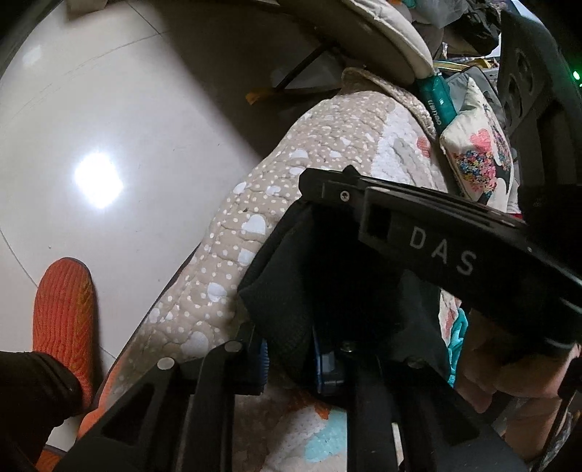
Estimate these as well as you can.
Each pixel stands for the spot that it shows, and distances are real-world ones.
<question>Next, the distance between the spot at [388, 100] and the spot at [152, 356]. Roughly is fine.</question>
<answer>45cm.</answer>
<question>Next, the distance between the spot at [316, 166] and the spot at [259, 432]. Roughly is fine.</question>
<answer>22cm.</answer>
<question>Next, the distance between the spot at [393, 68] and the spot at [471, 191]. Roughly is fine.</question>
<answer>30cm.</answer>
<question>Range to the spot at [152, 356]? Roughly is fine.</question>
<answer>10cm.</answer>
